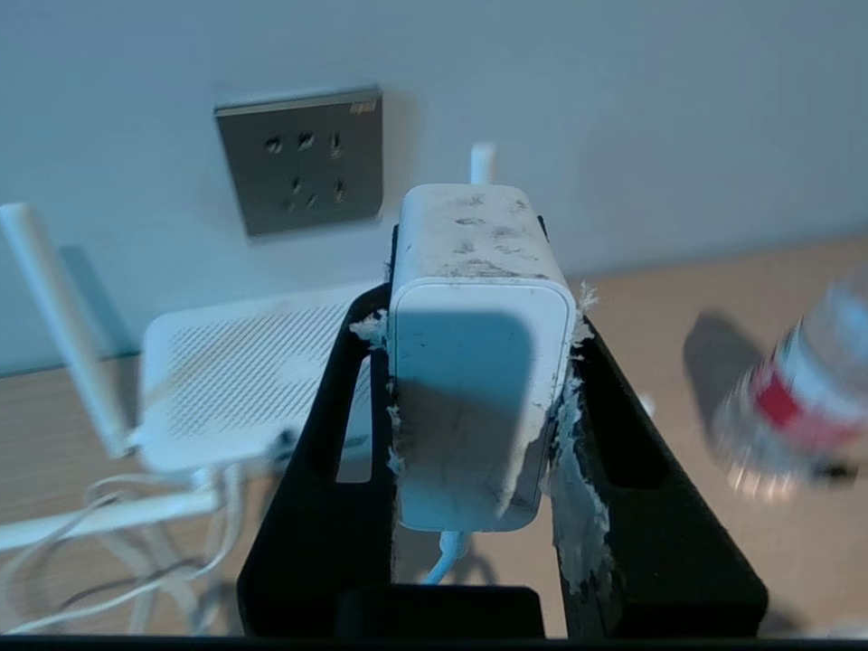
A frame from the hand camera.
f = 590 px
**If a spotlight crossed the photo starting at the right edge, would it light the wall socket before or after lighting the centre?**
after

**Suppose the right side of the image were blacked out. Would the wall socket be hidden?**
no

